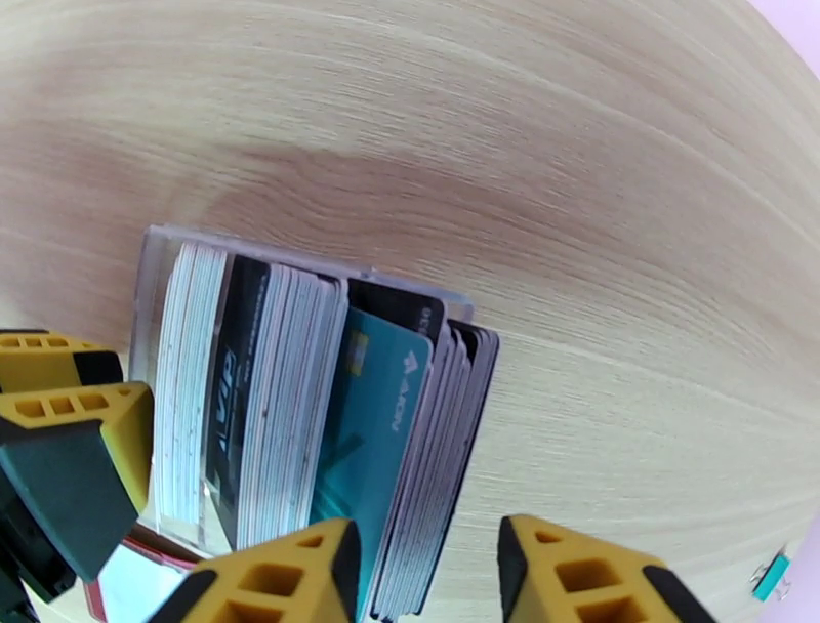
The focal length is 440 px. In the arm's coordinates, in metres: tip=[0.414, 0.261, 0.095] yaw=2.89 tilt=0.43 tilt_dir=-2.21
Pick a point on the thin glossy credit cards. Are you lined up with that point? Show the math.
Thin glossy credit cards: at (379, 430)
Where the gripper would land: (427, 521)
Offset right in the image ≈ -0.010 m
Offset up in the image ≈ 0.023 m
Image right, in the arm's axes = (cos(yaw), sin(yaw)) = (cos(2.89), sin(2.89)) = (-0.969, 0.249)
Image up, in the arm's axes = (-sin(yaw), cos(yaw)) = (-0.249, -0.969)
Move = offset right × image right + offset up × image up = -0.010 × (-0.969, 0.249) + 0.023 × (-0.249, -0.969) = (0.004, -0.025) m
New position = tip + move = (0.414, 0.261) + (0.004, -0.025) = (0.418, 0.236) m
Distance to move = √(0.004² + (-0.025)²) = 0.025 m
Lined up (within 0.02 m)? 0.025 ≥ 0.02, so no
